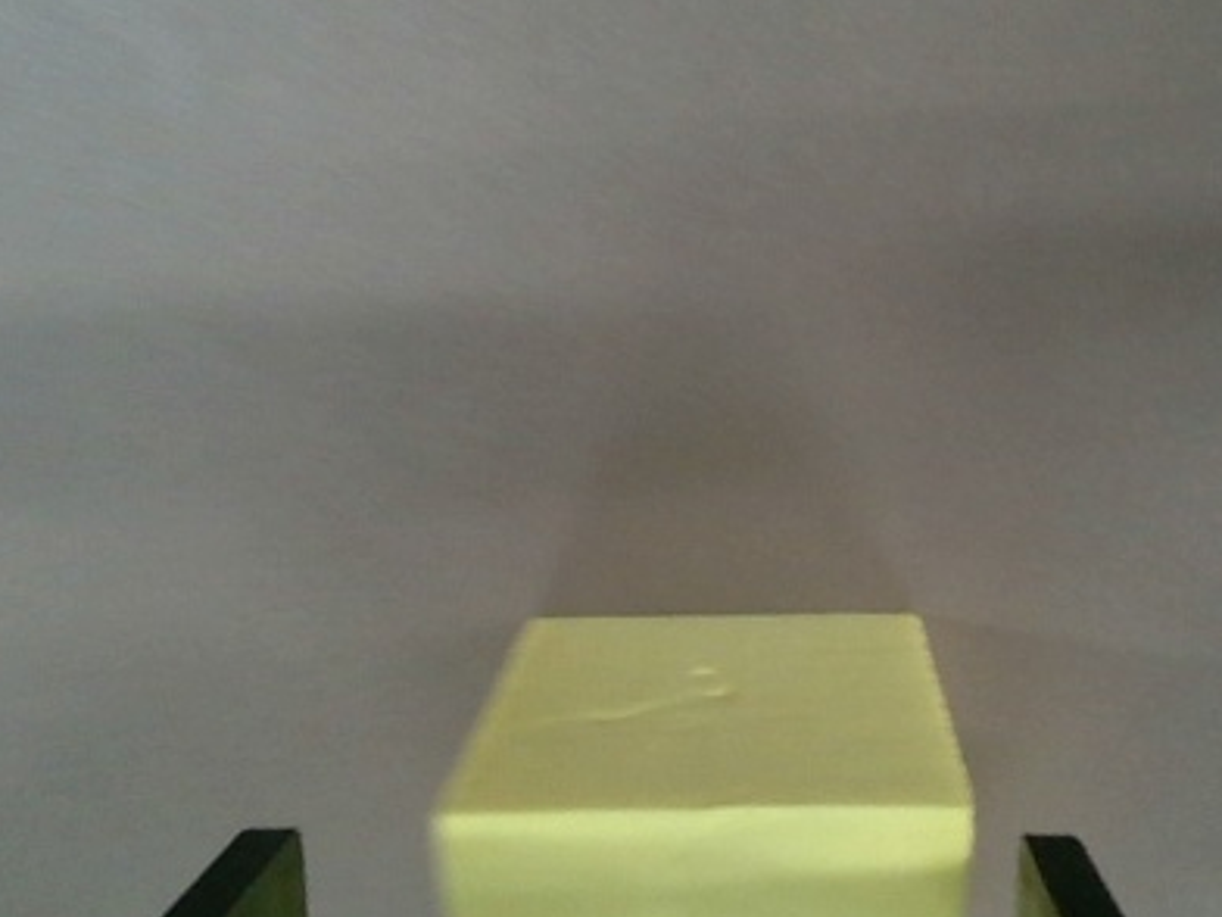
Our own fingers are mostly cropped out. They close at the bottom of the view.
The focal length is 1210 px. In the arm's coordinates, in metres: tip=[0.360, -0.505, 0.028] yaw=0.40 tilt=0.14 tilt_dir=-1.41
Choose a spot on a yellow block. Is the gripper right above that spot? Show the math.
Yellow block: pixel (706, 887)
Where the gripper would land: (660, 903)
Offset right in the picture ≈ 0.008 m
Offset up in the picture ≈ 0.021 m
Picture right, in the arm's axes = (cos(yaw), sin(yaw)) = (cos(0.40), sin(0.40)) = (0.921, 0.389)
Picture up, in the arm's axes = (-sin(yaw), cos(yaw)) = (-0.389, 0.921)
Move = offset right × picture right + offset up × picture up = 0.008 × (0.921, 0.389) + 0.021 × (-0.389, 0.921) = (-0.001, 0.022) m
Target = tip + move = (0.360, -0.505) + (-0.001, 0.022) = (0.359, -0.483) m
Length of the move = √((-0.001)² + 0.022²) = 0.022 m
Lined up (within 0.02 m)? 0.022 ≥ 0.02, so no
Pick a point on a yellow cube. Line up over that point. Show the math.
Yellow cube: pixel (706, 781)
Where the gripper would land: (660, 903)
Offset right in the picture ≈ 0.008 m
Offset up in the picture ≈ 0.029 m
Picture right, in the arm's axes = (cos(yaw), sin(yaw)) = (cos(0.40), sin(0.40)) = (0.921, 0.389)
Picture up, in the arm's axes = (-sin(yaw), cos(yaw)) = (-0.389, 0.921)
Move = offset right × picture right + offset up × picture up = 0.008 × (0.921, 0.389) + 0.029 × (-0.389, 0.921) = (-0.004, 0.030) m
Target = tip + move = (0.360, -0.505) + (-0.004, 0.030) = (0.356, -0.475) m
Length of the move = √((-0.004)² + 0.030²) = 0.030 m
Lined up before moving (within 0.02 m)? 0.030 ≥ 0.02, so no
